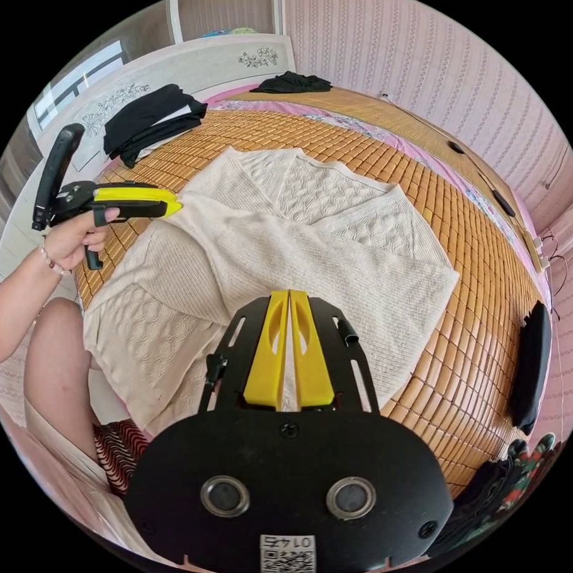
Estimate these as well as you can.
the spot at pixel [184, 383] further than 8 cm from cam
=> yep
the spot at pixel [272, 209] further than 20 cm from cam
=> yep
the spot at pixel [228, 213] further than 10 cm from cam
=> yep
the spot at pixel [380, 145] further than 89 cm from cam
=> nope
the spot at pixel [252, 137] further than 60 cm from cam
=> nope
the spot at pixel [255, 249] further than 50 cm from cam
=> nope
What distance separates the spot at pixel [414, 337] from the camera? No need to be exact.
=> roughly 18 cm
what is distance between the spot at pixel [255, 249] and the spot at pixel [228, 213]
No need to be exact.
=> roughly 9 cm
